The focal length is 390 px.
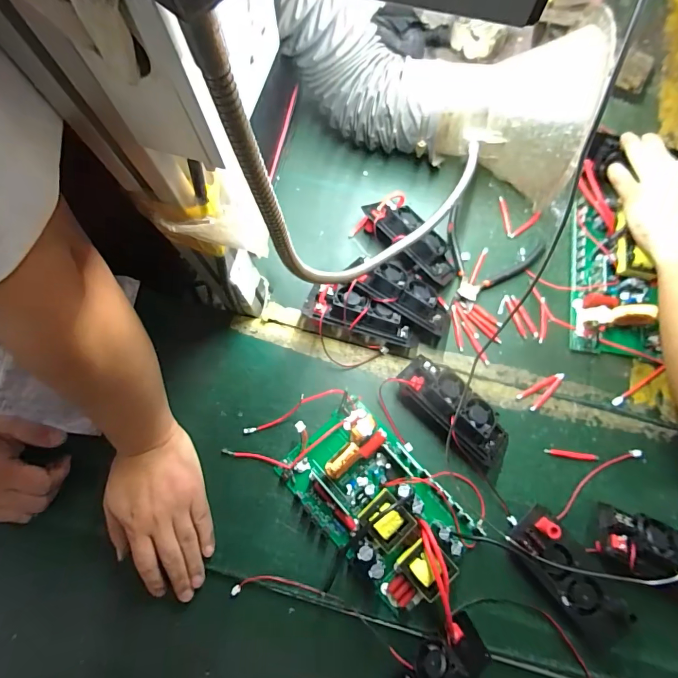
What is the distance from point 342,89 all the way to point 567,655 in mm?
702

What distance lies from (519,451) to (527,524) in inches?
3.14

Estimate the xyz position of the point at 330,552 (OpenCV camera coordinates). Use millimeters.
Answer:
(-9, 245, 446)

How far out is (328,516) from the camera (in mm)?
449

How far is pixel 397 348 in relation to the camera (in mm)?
496

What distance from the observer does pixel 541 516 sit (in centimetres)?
43.3

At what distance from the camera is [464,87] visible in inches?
19.45

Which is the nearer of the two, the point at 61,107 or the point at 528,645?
the point at 61,107

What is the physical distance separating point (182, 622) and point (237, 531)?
13.0 cm

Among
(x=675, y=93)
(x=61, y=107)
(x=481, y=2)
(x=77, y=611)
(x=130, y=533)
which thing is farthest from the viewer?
(x=675, y=93)

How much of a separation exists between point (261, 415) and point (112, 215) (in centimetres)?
29.6

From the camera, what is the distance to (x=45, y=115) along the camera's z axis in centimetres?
18.8

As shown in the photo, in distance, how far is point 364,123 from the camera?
490 millimetres

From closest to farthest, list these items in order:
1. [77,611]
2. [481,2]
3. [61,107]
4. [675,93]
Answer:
1. [481,2]
2. [61,107]
3. [77,611]
4. [675,93]

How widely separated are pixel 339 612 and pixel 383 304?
35.4 cm

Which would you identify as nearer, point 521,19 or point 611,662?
point 521,19

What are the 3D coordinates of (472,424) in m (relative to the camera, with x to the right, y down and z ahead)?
(0.151, 0.096, 0.439)

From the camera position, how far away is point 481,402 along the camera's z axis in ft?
1.491

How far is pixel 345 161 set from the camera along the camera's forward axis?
0.562 metres

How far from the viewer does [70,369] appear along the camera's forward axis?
0.257 metres

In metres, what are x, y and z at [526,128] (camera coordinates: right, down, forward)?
(0.226, -0.253, 0.467)

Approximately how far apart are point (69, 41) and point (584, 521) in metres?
0.592

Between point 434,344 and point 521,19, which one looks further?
point 434,344
